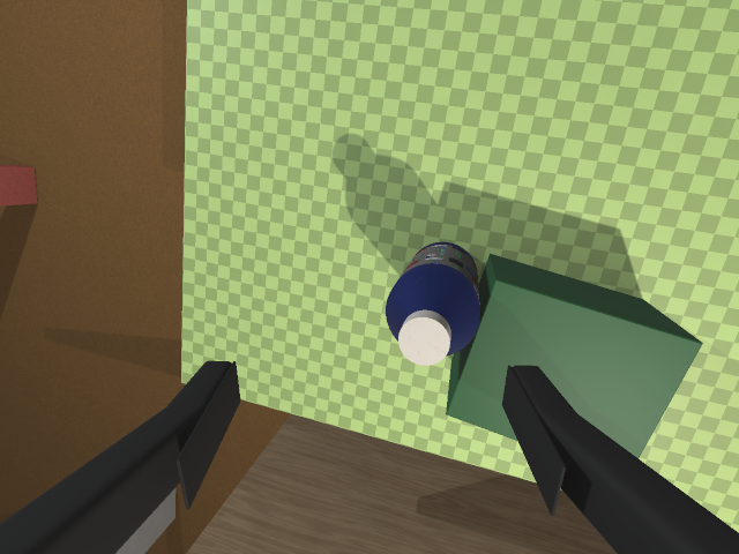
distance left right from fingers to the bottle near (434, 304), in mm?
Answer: right by 38 mm
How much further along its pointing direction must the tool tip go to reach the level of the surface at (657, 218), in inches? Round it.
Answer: 9 in
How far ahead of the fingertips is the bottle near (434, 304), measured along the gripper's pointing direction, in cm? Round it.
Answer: 13 cm
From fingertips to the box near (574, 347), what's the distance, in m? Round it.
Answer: 0.22 m
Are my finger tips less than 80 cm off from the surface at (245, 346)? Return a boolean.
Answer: true
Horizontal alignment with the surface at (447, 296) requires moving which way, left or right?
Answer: right
